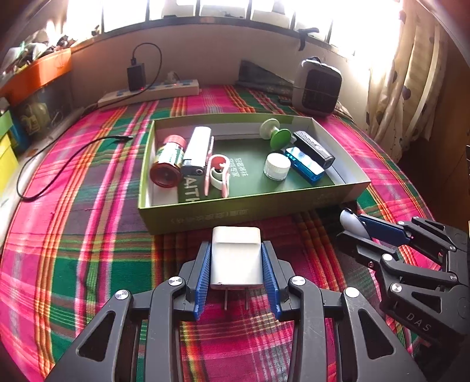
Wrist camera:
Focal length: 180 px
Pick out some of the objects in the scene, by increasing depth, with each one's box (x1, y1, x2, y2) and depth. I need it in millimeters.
- green cardboard box: [138, 113, 370, 234]; 117 mm
- red-lidded jar: [150, 135, 187, 188]; 158 mm
- white lighter: [181, 126, 211, 176]; 163 mm
- pink scissors: [204, 154, 230, 198]; 173 mm
- white round container: [263, 153, 291, 181]; 184 mm
- black rectangular device: [293, 131, 335, 169]; 218 mm
- green suction cup hook: [260, 118, 292, 151]; 229 mm
- black rectangular device: [127, 63, 146, 91]; 297 mm
- white power strip: [98, 80, 199, 110]; 346 mm

